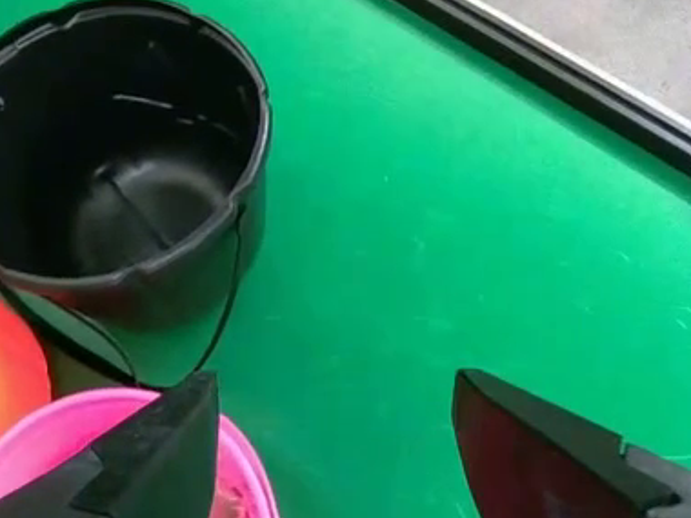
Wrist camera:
Would a small pan to the right move the pink bucket @ (x=51, y=435) closer to the edge of the picture? yes
If you covered the half of the photo that does show the black bucket @ (x=95, y=149), which half would stay visible, left or right? right
